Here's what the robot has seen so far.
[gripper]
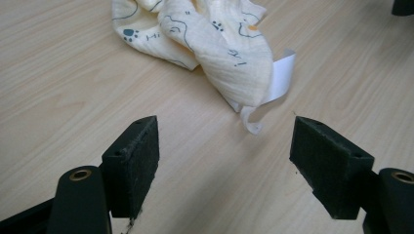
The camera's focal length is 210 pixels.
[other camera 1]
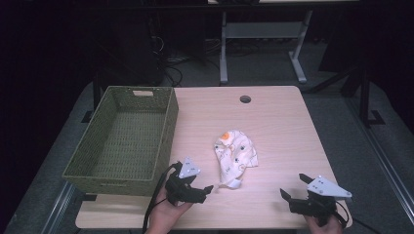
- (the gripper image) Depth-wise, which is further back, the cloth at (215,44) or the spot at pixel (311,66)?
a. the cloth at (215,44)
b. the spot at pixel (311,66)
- b.
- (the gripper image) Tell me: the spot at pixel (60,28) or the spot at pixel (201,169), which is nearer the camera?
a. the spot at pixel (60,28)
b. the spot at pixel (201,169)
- b.
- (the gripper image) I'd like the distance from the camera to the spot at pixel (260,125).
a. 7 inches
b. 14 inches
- a.
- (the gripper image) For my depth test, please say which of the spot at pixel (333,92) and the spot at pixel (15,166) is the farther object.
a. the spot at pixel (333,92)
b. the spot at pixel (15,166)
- a.
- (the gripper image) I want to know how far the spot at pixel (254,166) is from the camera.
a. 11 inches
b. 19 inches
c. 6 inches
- c.
